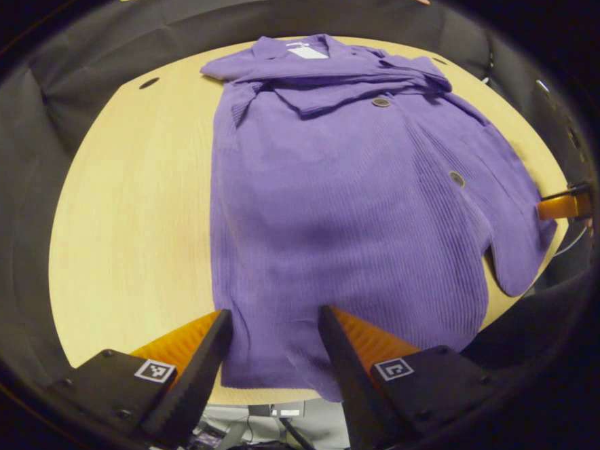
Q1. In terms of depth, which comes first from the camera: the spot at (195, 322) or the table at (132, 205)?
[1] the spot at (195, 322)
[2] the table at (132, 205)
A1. [1] the spot at (195, 322)

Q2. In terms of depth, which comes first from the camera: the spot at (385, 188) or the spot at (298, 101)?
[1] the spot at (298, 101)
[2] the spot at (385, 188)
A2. [2] the spot at (385, 188)

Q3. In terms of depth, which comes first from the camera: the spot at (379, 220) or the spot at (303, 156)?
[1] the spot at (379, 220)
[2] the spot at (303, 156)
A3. [1] the spot at (379, 220)

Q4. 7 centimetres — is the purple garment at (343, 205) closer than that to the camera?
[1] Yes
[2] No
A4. [2] No

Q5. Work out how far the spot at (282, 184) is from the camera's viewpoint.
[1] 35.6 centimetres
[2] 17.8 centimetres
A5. [2] 17.8 centimetres

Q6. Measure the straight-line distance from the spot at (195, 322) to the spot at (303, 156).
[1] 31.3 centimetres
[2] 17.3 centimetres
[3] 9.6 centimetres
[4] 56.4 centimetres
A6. [2] 17.3 centimetres

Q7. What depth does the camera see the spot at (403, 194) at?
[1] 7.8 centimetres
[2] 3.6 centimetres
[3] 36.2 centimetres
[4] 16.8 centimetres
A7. [4] 16.8 centimetres

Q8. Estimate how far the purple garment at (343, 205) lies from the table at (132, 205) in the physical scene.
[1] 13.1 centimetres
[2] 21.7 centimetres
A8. [2] 21.7 centimetres

